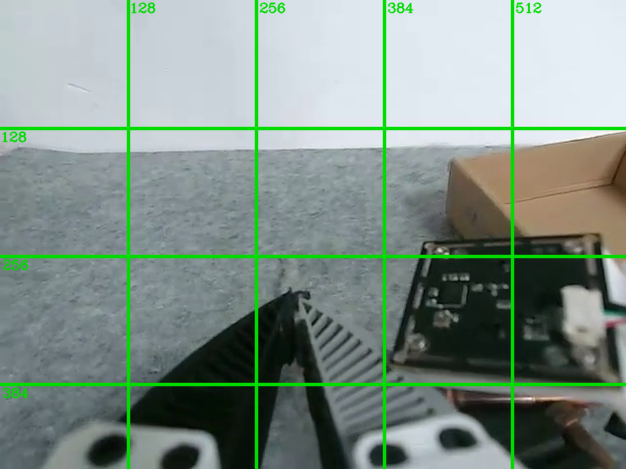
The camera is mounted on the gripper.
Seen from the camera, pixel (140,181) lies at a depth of 415 mm.
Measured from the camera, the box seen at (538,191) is 347 mm away.
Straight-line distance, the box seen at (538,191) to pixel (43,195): 424 mm.
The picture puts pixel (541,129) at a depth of 419 mm.
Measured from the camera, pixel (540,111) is 409 mm away.
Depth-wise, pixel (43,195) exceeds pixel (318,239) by 74 mm.
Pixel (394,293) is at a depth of 280 mm.
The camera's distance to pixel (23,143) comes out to 475 mm.
